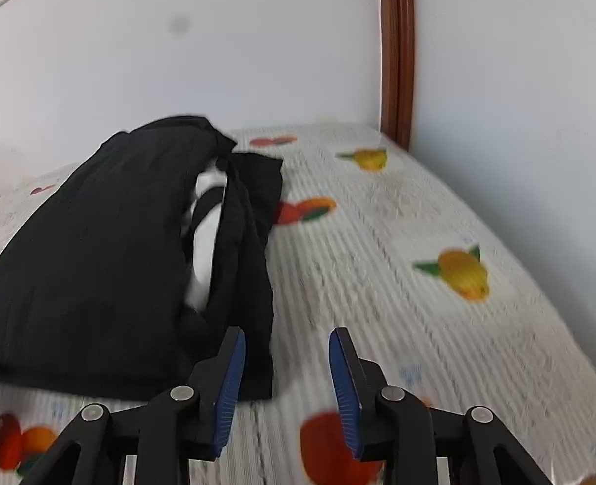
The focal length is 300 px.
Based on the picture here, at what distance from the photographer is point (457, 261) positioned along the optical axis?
266mm

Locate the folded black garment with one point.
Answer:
(108, 268)

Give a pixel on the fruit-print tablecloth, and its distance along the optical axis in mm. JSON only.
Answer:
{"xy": [403, 268], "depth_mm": 263}

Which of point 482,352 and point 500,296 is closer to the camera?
point 482,352

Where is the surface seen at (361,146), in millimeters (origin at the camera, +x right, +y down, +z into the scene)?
(106, -159, 480)

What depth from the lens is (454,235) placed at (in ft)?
0.972

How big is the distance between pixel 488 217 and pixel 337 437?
0.397m

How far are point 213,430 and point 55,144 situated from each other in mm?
744

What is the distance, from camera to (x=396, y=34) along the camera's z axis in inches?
18.48

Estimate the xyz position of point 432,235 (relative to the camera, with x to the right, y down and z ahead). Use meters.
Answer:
(0.141, -0.008, 0.297)

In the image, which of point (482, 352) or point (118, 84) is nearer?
point (482, 352)

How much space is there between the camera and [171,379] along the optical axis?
15.8 cm

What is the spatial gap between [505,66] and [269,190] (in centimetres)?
37.1

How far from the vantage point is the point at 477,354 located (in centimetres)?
18.8

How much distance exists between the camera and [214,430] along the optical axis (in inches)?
2.49

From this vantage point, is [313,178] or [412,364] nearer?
[412,364]

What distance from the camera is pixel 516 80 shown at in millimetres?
280

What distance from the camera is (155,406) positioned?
0.212 feet

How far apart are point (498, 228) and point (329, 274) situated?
29.9 cm
